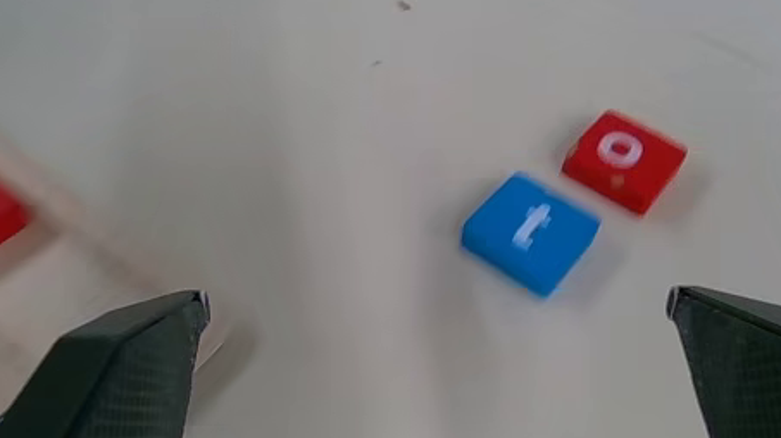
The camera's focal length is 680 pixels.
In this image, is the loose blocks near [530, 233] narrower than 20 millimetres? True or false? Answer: False.
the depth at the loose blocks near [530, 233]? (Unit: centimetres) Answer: Its depth is about 21.5 centimetres.
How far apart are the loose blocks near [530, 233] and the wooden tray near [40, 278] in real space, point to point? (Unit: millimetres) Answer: 152 millimetres or so.
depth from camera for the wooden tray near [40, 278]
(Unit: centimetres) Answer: It's roughly 20.7 centimetres from the lens.
